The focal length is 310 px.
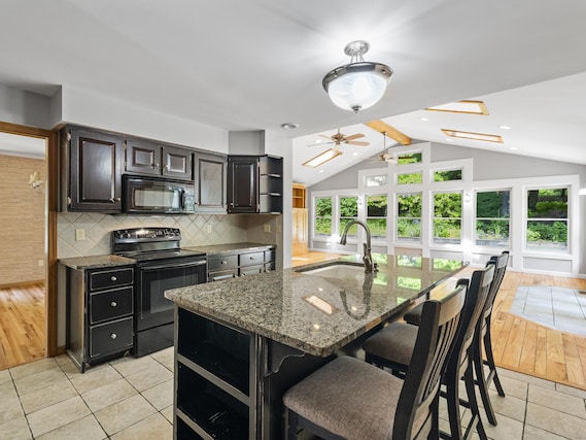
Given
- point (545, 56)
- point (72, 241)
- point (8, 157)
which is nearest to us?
point (545, 56)

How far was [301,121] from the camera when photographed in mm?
3497

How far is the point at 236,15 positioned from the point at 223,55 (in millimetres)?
436

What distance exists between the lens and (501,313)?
4191 mm

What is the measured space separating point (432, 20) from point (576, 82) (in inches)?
82.3

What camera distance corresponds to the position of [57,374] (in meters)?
2.46

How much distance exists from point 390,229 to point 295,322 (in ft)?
27.8

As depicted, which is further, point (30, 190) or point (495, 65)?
point (30, 190)

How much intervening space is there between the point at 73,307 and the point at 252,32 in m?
2.74

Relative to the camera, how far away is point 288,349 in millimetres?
1042

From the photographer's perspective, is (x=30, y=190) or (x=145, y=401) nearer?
(x=145, y=401)

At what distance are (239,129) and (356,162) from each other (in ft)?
21.0

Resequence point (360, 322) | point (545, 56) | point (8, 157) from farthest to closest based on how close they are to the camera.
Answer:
point (8, 157) > point (545, 56) > point (360, 322)

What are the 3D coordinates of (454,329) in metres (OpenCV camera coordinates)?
(0.57, 0.39, 1.12)

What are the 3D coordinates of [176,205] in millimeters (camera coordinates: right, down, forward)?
(-1263, -155, 3294)

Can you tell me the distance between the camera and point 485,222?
25.0 ft

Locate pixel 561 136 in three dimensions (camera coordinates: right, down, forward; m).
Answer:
(3.86, -1.20, 4.62)

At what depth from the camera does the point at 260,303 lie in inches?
51.9

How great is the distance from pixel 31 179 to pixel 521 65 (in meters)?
6.33

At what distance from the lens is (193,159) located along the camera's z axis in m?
3.50

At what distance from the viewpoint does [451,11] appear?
63.7 inches

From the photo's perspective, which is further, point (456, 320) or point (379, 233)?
point (379, 233)

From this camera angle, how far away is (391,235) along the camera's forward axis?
357 inches
